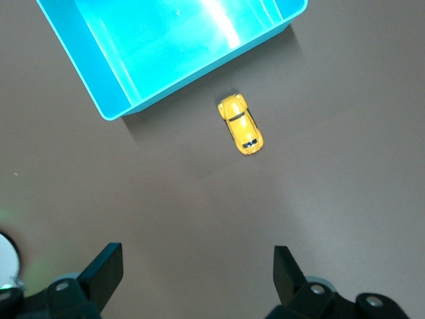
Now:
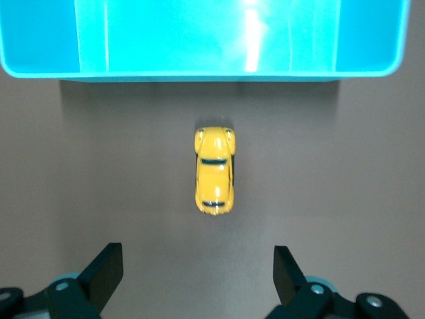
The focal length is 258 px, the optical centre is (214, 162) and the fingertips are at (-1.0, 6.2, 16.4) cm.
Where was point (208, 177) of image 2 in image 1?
[238, 128]
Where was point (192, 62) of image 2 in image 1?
[193, 65]
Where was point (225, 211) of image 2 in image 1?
[260, 146]
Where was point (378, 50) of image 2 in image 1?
out of view
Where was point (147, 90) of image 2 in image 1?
[175, 97]
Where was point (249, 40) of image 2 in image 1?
[223, 28]
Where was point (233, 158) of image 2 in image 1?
[248, 110]
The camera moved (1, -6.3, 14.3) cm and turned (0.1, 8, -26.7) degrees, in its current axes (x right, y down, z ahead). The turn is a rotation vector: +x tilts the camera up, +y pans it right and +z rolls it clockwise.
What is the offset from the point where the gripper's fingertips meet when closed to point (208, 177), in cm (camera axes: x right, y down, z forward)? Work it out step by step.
In image 1: (238, 128)
Lens distortion: small
With the camera's turn undone = (238, 128) rotated by (-0.1, -8, 26.7) degrees = (216, 135)
Shift in y = 135 − 177 = -42 px
Pixels from centre = 135 − 162 = -27 px
Depth = (focal length × move down − pixels from centre × move ahead) / shift = (258 × (-6.3) − (-27) × 14.3) / (-42) = (-1625.4 − (-386.1)) / (-42) = -1239.3 / (-42) = 29.5 cm
Right of the camera = (x − centre x) × depth / focal length = (208 − 214) × 29.5 / 258 = -0.7 cm
Down from the camera = (y − centre y) × depth / focal length = (177 − 162) × 29.5 / 258 = 1.7 cm
From the fingertips = (right, down, depth) − fingertips = (-0.7, 1.7, 29.5) − (-1.0, 6.2, 16.4) = (0.3, -4.5, 13.1) cm
Between the fingers? no
